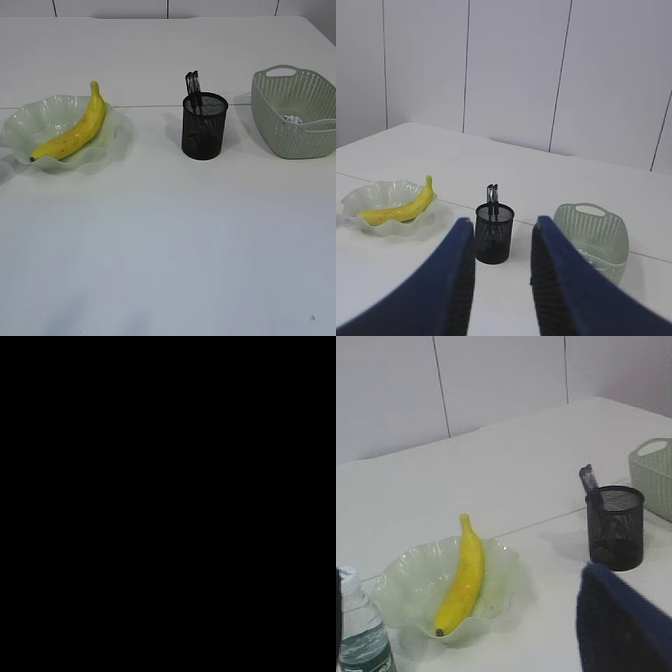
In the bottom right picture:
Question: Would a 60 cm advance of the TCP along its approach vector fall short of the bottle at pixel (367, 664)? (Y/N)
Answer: N

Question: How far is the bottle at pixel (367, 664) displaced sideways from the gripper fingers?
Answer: It's 9.2 cm left.

